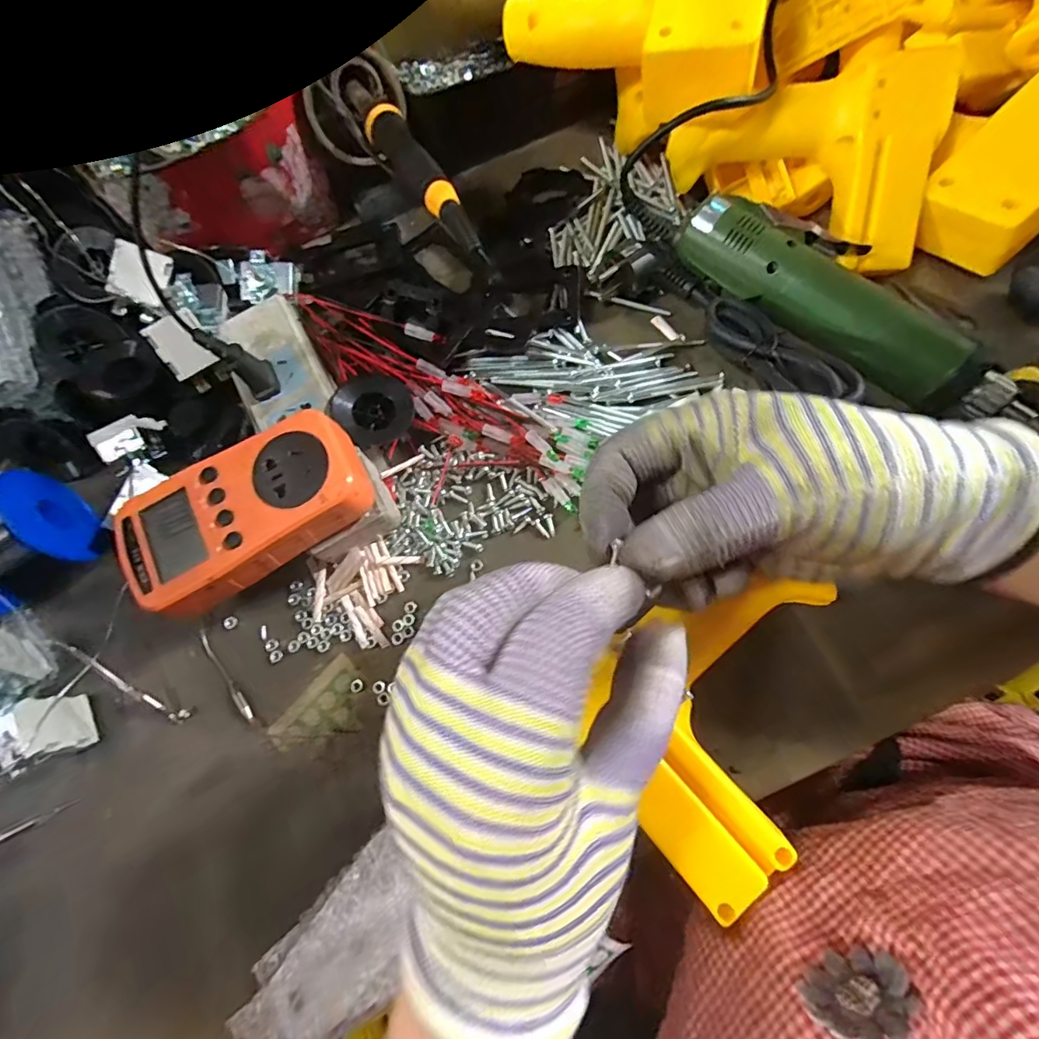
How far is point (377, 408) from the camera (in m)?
0.308
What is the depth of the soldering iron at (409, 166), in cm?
27.9
